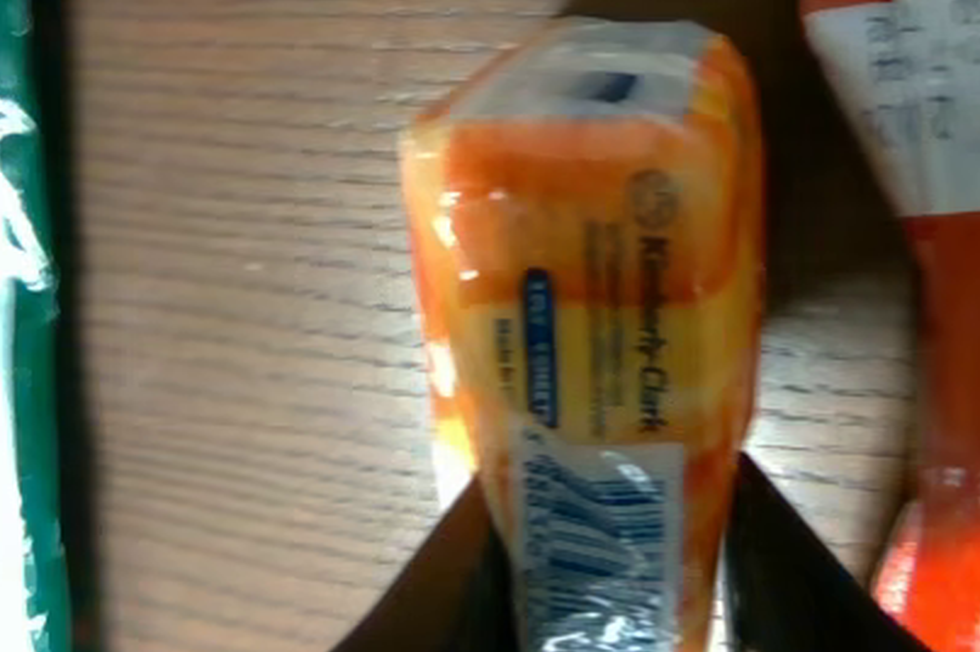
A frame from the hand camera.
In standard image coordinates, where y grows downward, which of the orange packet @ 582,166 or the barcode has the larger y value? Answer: the barcode
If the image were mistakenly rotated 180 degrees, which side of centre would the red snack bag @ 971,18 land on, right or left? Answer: left
